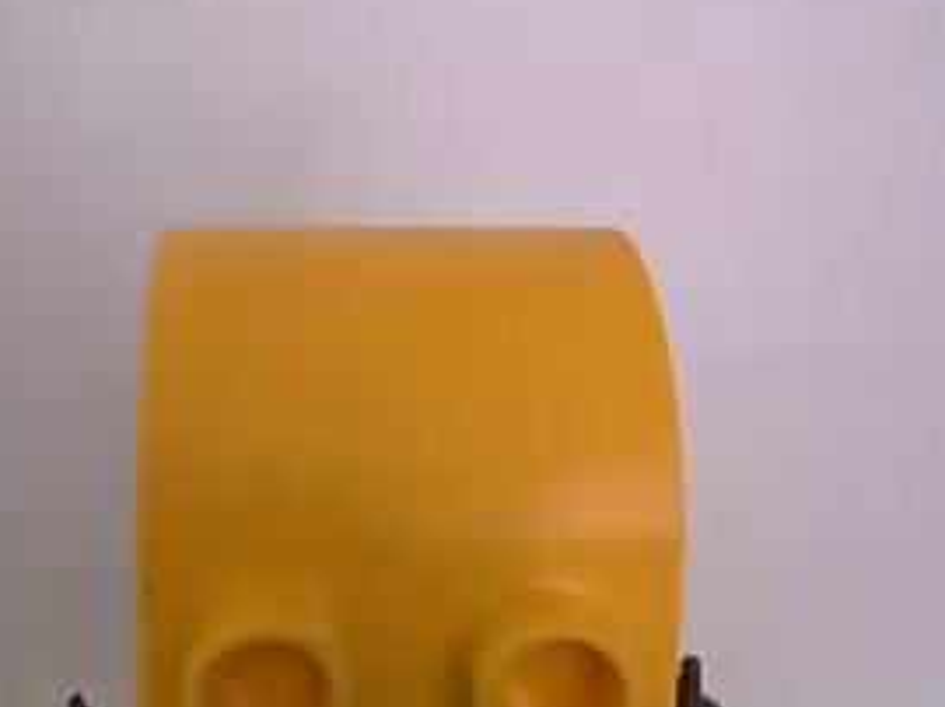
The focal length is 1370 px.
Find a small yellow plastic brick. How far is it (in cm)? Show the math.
Location: (411, 568)
Edges: (138, 679), (673, 679)
Apparent size = 673 − 138 = 535 px
Physical size ≈ 3.2 cm
Depth = focal length × physical size ÷ apparent size = 1370 × 3.2 ÷ 535 = 8.2 cm
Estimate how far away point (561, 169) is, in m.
0.172
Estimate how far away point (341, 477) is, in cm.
8.1
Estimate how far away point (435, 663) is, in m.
0.080
